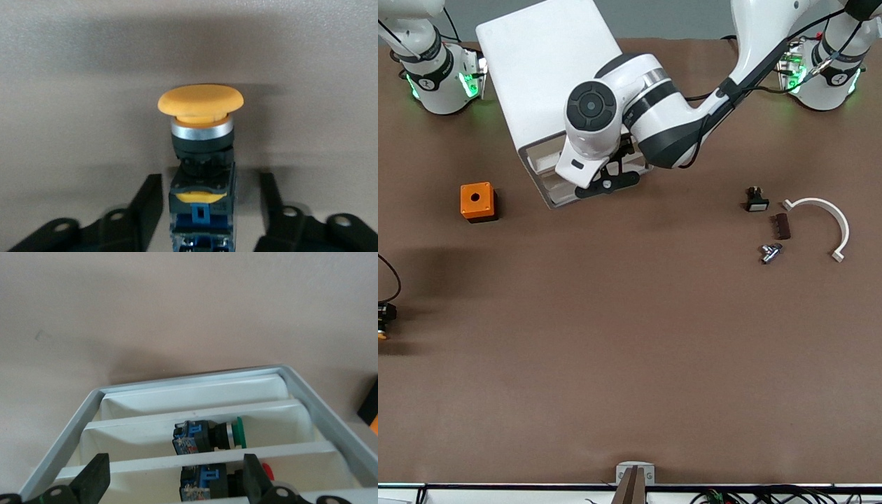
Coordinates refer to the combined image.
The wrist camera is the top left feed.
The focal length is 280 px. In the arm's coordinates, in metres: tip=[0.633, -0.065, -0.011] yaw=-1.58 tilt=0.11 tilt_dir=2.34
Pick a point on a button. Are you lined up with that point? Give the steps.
Button: at (202, 119)
Where the gripper would land: (210, 186)
Error right in the image ~ 0.002 m
Error up in the image ~ 0.050 m
Image right, in the arm's axes = (cos(yaw), sin(yaw)) = (cos(-1.58), sin(-1.58)) = (-0.009, -1.000)
Image up, in the arm's axes = (-sin(yaw), cos(yaw)) = (1.000, -0.009)
Move = error right * image right + error up * image up = 0.002 * (-0.009, -1.000) + 0.050 * (1.000, -0.009) = (0.050, -0.002) m
New position = tip + move = (0.633, -0.065) + (0.050, -0.002) = (0.683, -0.067) m
Distance to move = sqrt(0.050**2 + (-0.002)**2) = 0.050 m
Lined up (within 0.02 m)? 0.050 >= 0.02, so no
